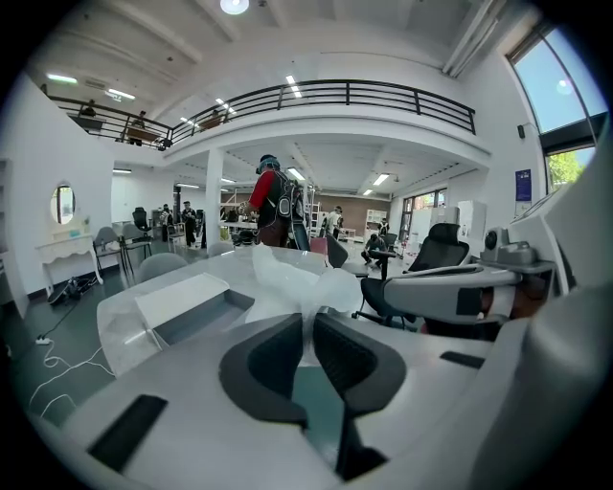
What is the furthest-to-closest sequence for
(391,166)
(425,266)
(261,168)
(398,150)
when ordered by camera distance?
(391,166) → (398,150) → (261,168) → (425,266)

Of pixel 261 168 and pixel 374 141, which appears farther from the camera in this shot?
pixel 374 141

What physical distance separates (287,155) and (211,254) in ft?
11.557

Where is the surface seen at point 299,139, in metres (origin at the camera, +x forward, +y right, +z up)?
(2.239, -0.130, 1.881)

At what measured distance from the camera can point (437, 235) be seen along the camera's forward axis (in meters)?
1.045

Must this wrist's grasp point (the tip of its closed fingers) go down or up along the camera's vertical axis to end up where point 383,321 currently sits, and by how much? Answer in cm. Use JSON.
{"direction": "down", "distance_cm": 65.7}

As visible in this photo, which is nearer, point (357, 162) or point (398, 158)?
point (398, 158)

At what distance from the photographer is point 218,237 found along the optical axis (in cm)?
285.9

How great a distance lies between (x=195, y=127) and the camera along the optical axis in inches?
104.01

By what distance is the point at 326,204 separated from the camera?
5150 millimetres

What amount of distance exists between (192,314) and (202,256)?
10.804 ft

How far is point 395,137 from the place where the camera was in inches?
68.09

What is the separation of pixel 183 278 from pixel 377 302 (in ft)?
3.848

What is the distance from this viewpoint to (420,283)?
8.9 centimetres

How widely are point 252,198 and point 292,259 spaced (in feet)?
2.585

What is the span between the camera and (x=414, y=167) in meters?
3.033

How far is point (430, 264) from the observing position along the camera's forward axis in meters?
1.033

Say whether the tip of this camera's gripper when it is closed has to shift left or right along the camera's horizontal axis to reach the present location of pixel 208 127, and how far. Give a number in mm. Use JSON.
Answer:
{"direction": "left", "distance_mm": 2462}

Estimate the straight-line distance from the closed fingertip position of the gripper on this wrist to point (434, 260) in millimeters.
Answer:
1415

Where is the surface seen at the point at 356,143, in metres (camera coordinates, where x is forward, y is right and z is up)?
(2.560, 1.044, 2.121)

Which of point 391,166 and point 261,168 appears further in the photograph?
point 391,166

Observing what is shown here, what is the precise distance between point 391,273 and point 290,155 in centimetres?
403.9

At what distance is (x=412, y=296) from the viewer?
93 mm

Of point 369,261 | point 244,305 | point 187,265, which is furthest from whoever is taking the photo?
point 369,261

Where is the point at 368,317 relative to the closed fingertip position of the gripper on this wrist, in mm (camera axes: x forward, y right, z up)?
(1202, 617, -685)

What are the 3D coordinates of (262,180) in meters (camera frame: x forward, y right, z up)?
(1.287, -0.418, 0.617)

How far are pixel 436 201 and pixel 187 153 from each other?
6.980 meters
